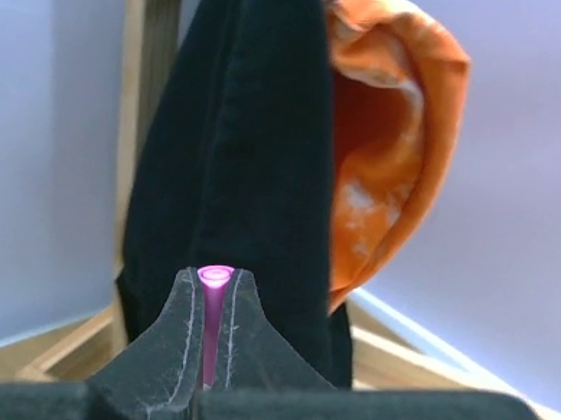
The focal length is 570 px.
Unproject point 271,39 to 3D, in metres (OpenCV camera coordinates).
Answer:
(-0.003, -0.059, 0.196)

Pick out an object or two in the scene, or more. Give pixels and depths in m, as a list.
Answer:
- pink-white pen (212, 283): 0.130 m

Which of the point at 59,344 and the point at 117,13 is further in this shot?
the point at 117,13

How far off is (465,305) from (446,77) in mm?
425

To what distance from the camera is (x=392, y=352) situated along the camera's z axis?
21.33 inches

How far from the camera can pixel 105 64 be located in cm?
51.7

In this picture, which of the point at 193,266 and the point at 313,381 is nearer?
the point at 313,381

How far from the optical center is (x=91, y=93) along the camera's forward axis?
0.520 m

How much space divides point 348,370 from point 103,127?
0.331 meters

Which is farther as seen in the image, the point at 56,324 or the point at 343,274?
the point at 56,324

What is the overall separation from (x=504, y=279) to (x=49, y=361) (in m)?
0.447

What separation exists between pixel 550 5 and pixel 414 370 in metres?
0.349

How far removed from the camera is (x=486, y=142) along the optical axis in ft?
1.912

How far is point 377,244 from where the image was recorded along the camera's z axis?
0.379 m

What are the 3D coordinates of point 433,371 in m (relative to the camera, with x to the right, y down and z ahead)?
(0.140, 0.148, 0.528)

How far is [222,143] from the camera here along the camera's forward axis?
0.683 ft

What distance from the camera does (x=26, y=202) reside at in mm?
526

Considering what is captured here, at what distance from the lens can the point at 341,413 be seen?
3.3 centimetres
